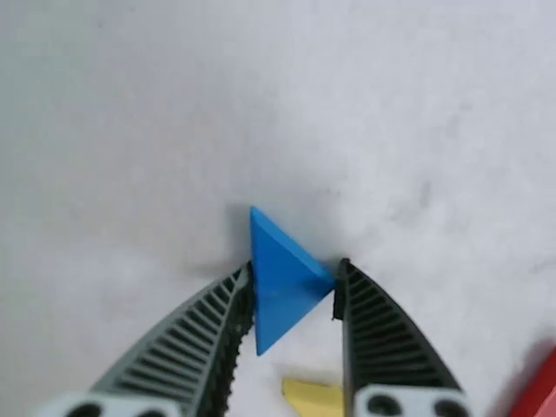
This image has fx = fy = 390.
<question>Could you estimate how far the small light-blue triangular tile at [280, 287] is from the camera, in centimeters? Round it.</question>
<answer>11cm.</answer>
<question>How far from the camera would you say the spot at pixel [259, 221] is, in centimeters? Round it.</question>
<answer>11cm.</answer>
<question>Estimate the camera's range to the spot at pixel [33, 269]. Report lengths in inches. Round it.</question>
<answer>5in.</answer>
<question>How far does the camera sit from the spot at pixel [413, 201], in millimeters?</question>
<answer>112mm.</answer>
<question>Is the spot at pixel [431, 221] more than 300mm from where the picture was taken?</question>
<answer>No.</answer>
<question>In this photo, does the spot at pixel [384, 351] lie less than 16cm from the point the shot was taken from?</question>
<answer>Yes.</answer>
